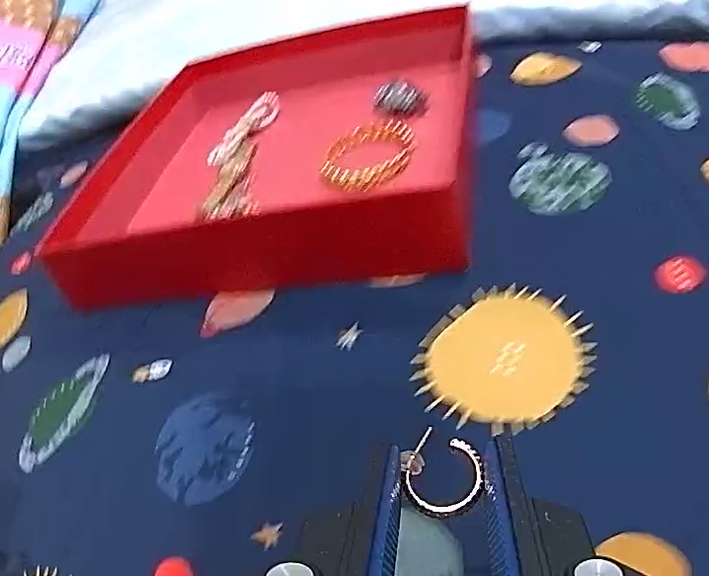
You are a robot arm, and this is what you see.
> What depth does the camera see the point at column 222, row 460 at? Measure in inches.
It's roughly 9.7in from the lens.
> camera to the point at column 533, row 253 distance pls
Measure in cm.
That's 27.6cm.
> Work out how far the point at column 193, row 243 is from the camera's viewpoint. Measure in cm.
I'd say 29.3cm.
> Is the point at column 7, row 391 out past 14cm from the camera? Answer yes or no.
yes
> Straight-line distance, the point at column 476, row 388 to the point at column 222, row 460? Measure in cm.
roughly 10.9cm
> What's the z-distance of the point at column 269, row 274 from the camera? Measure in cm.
Maybe 30.1cm.
